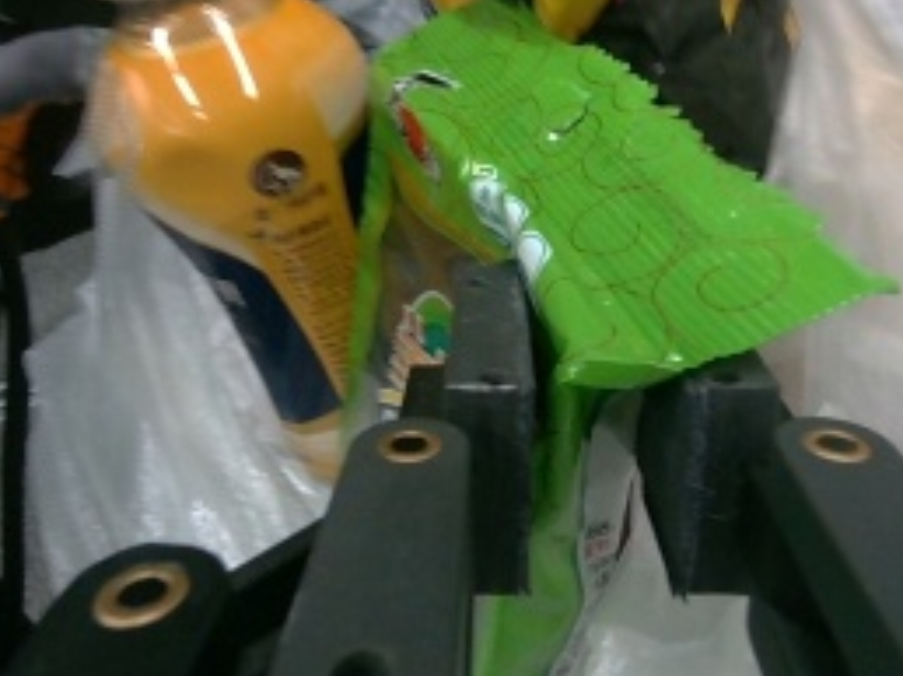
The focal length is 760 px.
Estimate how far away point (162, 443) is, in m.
0.249
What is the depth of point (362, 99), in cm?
16.2
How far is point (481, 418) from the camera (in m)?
0.076
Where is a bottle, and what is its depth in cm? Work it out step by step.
Pixel: (229, 89)
Edge pixels: (148, 208), (367, 63)
Size in pixels = √((367 - 148)² + (208 - 63)²) = 263 px
Real size ≈ 5.4 cm
Depth = focal length × real size / size in pixels = 760 × 5.4 / 263 = 15.6 cm
